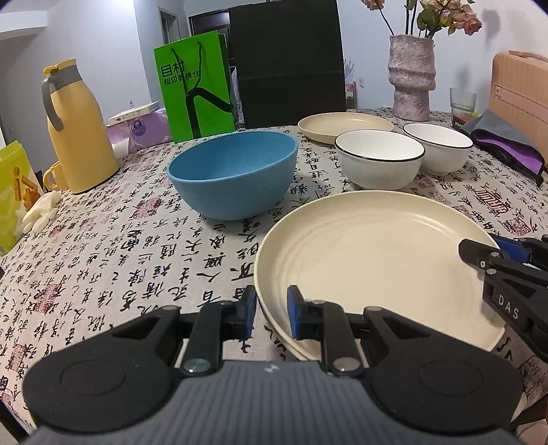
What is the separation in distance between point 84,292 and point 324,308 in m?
0.275

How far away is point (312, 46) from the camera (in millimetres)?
491

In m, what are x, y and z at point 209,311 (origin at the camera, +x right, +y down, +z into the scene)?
(-0.024, 0.032, 0.092)

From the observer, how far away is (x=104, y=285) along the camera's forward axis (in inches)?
9.32

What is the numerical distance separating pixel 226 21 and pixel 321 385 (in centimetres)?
543.8

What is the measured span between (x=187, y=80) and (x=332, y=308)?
0.661 m

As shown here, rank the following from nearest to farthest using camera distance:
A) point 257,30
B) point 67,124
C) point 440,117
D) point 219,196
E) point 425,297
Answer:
point 425,297
point 219,196
point 67,124
point 257,30
point 440,117

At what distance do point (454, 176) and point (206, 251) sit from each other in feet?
1.266

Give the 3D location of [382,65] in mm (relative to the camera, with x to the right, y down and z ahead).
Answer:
(742, -1101, 1362)

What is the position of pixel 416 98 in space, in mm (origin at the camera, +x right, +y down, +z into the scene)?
(399, -358, 561)

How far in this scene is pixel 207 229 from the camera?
29.7cm

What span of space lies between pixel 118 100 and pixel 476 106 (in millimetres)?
3286

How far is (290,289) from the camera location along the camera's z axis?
0.446ft

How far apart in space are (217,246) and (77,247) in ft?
0.785

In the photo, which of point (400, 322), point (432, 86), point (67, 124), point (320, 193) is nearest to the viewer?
point (400, 322)

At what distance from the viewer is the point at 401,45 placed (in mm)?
486

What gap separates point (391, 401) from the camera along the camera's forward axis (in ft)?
0.138

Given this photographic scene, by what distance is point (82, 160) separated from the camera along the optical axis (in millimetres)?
450

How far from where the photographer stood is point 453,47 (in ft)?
2.083

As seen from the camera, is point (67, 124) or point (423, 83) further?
point (423, 83)

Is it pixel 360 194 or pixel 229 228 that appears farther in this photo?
pixel 229 228

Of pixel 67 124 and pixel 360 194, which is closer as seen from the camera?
pixel 360 194

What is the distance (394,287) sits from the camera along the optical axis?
0.183m
